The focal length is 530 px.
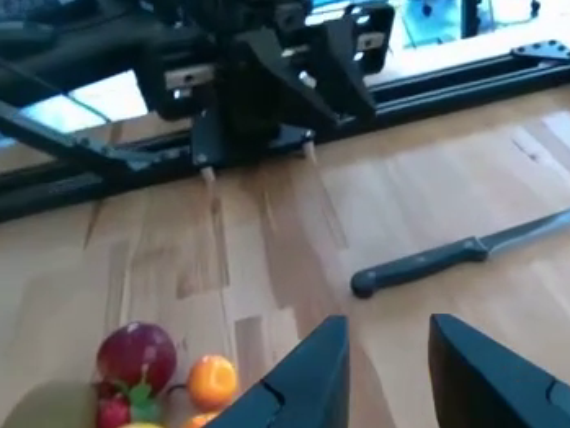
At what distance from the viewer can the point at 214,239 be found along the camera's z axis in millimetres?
478

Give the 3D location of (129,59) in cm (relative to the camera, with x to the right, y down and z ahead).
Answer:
(-21.9, -22.1, 80.3)

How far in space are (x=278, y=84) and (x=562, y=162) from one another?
28.9cm

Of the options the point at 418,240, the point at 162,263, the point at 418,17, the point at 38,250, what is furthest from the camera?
the point at 418,17

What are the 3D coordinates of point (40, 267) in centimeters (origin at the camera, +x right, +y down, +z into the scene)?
(-21.7, 4.9, 49.8)

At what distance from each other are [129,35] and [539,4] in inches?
117.89

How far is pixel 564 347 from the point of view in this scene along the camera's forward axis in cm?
31.3

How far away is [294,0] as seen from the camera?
1.200 ft

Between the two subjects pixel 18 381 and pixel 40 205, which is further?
pixel 40 205

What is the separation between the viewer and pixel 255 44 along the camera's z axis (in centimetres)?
33.2

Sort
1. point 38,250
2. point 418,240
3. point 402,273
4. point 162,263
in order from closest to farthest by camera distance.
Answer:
1. point 402,273
2. point 418,240
3. point 162,263
4. point 38,250

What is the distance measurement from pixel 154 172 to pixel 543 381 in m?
0.529

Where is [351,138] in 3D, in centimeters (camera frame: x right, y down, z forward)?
(7.4, -8.1, 57.0)

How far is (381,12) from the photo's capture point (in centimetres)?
38.6

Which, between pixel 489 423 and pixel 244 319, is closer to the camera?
pixel 489 423

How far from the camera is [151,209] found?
53.7 centimetres

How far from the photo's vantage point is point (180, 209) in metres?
0.527

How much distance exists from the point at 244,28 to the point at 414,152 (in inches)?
9.35

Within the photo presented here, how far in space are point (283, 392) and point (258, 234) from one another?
402mm

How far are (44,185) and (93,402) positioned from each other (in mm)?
327

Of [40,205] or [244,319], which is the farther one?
[40,205]

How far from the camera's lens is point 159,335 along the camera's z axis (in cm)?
35.1

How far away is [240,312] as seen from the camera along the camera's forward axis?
39.9 centimetres
